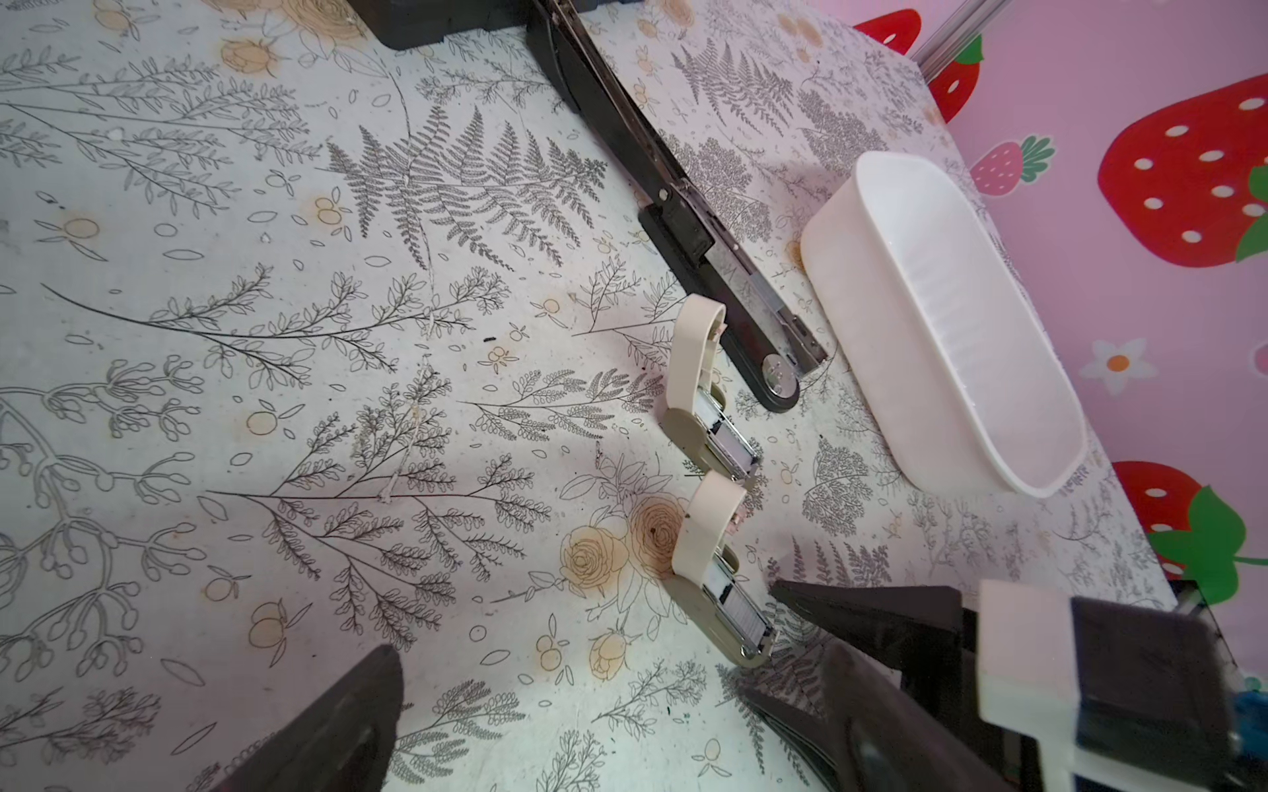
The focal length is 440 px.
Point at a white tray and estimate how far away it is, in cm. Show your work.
Position in the image: (913, 334)
Edges: (856, 166), (1017, 492)
Size in pixels = √((1017 − 856)² + (492 − 166)²) = 364 px
Real size ≈ 21.8 cm
Depth = focal length × real size / size in pixels = 440 × 21.8 / 364 = 26.4 cm
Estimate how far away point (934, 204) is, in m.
0.376
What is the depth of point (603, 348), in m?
0.246
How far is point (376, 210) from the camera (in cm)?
21.3
